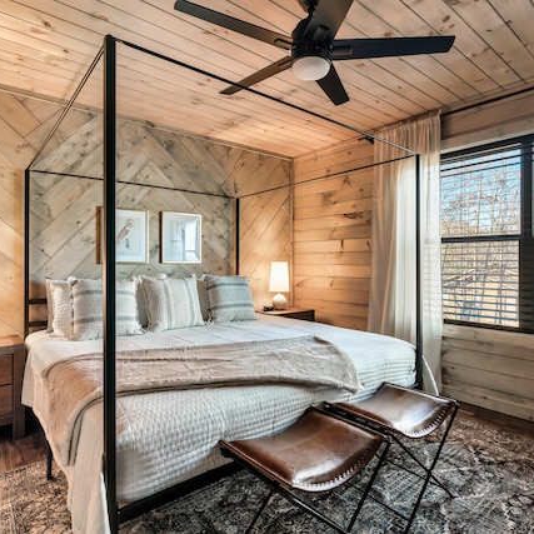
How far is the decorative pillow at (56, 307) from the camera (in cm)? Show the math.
Opposite edges: (58, 279), (59, 336)
Physical span ≈ 40.0 cm
Apparent span = √((59 − 58)² + (336 − 279)²) = 57 px
Focal length ≈ 390 px
Distance from the camera = focal length × physical span / apparent span = 390 × 40.0 / 57 = 273.7 cm
